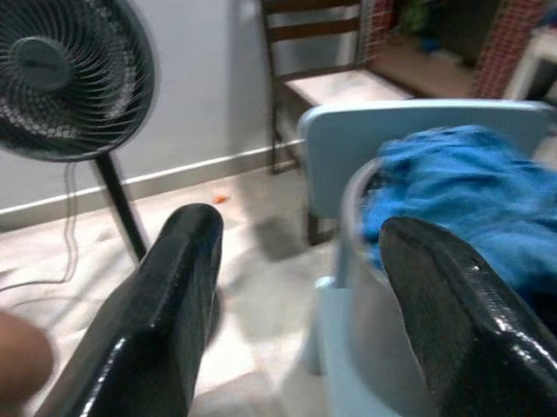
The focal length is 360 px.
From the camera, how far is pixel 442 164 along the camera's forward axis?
13.79 inches

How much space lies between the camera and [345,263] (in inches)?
26.35

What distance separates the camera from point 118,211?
697mm

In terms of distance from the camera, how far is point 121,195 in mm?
687

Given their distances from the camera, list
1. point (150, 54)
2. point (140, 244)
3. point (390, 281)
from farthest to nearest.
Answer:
point (140, 244)
point (150, 54)
point (390, 281)

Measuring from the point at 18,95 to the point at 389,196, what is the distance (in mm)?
483

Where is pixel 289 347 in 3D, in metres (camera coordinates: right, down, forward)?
(0.023, 0.368, 0.908)

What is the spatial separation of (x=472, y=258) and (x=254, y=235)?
3.735 ft

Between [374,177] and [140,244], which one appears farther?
[140,244]

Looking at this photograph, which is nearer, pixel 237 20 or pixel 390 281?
pixel 390 281

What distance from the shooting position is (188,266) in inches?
2.71

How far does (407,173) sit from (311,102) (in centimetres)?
66.5

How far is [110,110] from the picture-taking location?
483 millimetres

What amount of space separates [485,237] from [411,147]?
17.2 cm

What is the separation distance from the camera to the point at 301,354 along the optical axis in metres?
0.89

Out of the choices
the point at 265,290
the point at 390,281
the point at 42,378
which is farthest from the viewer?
the point at 265,290

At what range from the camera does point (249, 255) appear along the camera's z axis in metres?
1.13

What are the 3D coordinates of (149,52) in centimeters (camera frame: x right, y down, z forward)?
(-17.3, -20.3, 46.0)

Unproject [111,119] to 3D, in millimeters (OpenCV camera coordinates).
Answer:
(-236, -122, 489)

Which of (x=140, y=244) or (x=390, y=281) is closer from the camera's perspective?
(x=390, y=281)

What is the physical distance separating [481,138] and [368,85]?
754 millimetres

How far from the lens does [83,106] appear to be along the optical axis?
46.9cm

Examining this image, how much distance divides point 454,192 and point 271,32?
3.099ft
